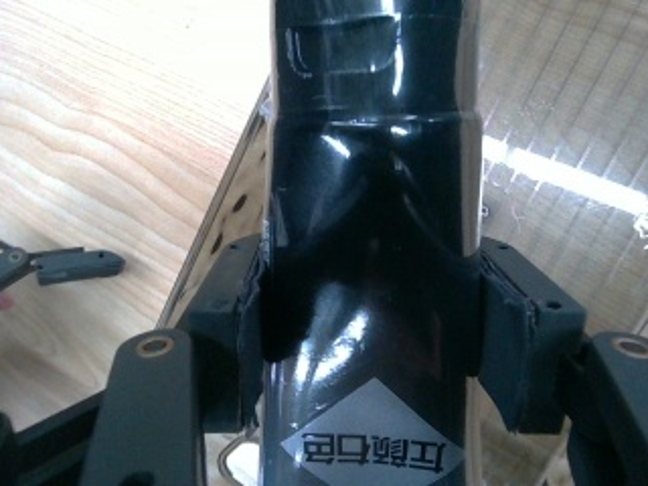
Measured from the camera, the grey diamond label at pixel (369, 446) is 3 inches away.
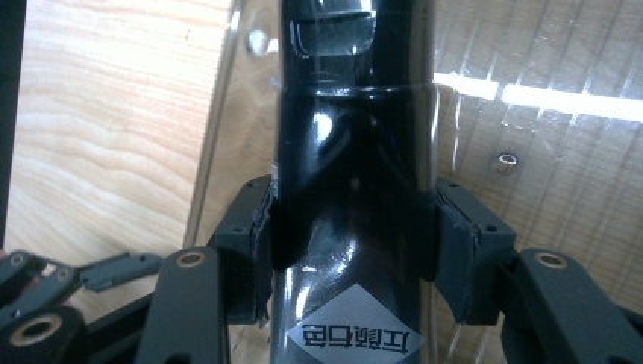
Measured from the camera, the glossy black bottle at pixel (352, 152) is 3 inches away.
